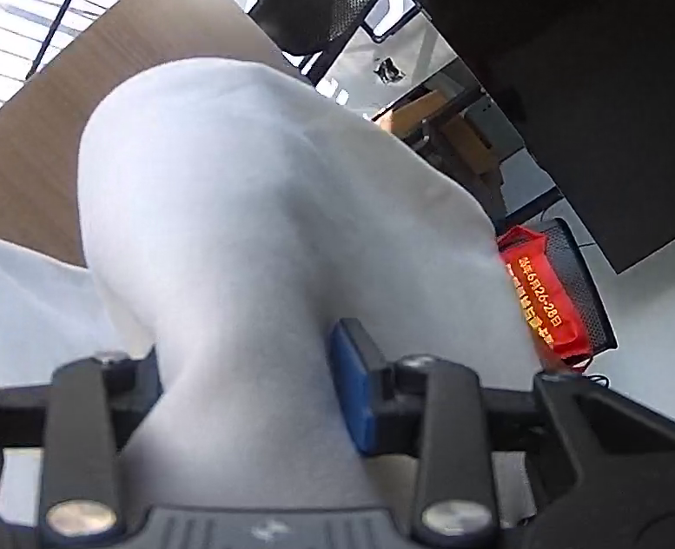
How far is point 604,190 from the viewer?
1.968 metres

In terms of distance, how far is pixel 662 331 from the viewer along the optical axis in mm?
2418

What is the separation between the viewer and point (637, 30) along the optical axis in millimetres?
1581

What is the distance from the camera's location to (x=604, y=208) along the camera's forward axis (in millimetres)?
2016

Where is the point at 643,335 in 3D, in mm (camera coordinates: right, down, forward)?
(1275, 290, 2472)

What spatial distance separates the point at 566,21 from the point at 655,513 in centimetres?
175.7

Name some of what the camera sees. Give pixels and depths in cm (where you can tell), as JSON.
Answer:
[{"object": "white garment", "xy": [261, 199]}, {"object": "wooden table", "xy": [62, 121]}, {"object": "dark screen", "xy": [607, 76], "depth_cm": 168.6}, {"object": "red sign", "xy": [538, 302]}]

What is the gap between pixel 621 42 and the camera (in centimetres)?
160.5

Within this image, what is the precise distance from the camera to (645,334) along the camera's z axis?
2471 mm

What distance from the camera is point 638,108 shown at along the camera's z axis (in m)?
1.752

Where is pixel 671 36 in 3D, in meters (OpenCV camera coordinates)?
(0.984, -0.640, 1.583)

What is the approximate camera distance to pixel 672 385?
223.9 centimetres
